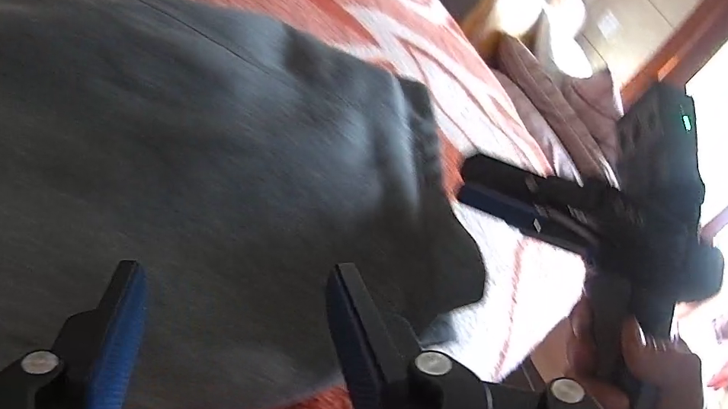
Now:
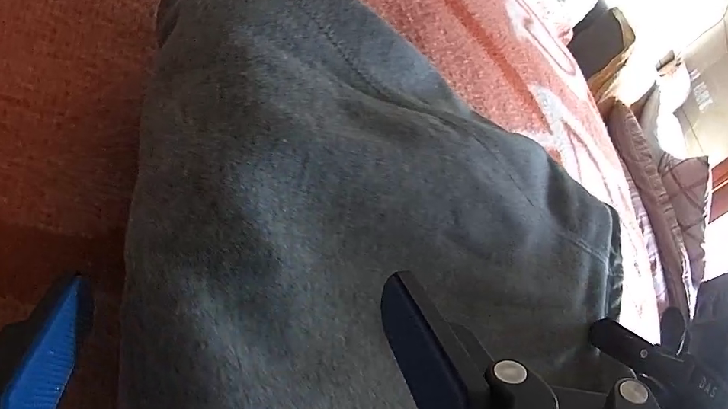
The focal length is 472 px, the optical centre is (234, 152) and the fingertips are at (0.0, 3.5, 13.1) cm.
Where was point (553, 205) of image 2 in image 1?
[292, 65]
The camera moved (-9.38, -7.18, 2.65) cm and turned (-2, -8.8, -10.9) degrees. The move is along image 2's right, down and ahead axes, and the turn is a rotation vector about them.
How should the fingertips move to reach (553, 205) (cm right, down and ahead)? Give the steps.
In image 1: (292, 65)
Lens distortion: too large to triangulate
Depth ≈ 20.5 cm
Right of the camera ≈ 16.7 cm
Down from the camera ≈ 2.8 cm
From the fingertips = (right, down, depth) − fingertips = (16.7, 2.8, 20.5) − (0.0, 3.5, 13.1) = (16.7, -0.7, 7.4) cm
Is that point where the fingertips would close? no
